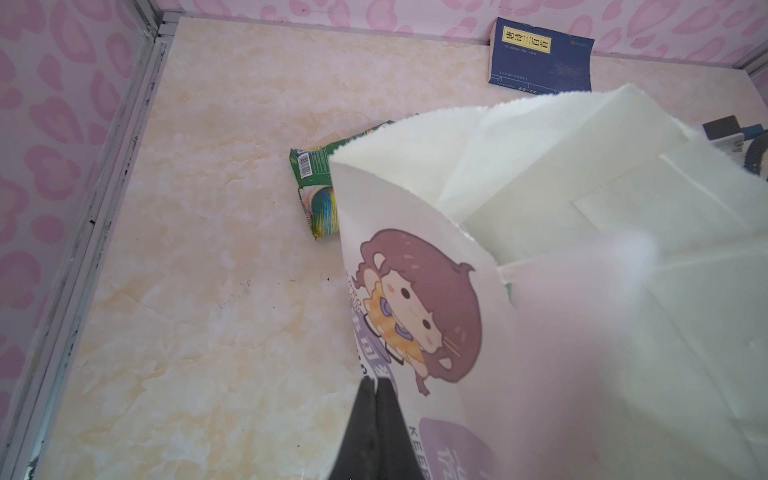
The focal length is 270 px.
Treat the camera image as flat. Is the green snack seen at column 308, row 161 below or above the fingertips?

above

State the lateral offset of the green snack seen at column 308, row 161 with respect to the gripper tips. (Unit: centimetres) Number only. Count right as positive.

-8.5

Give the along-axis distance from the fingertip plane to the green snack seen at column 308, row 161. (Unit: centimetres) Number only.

31.1

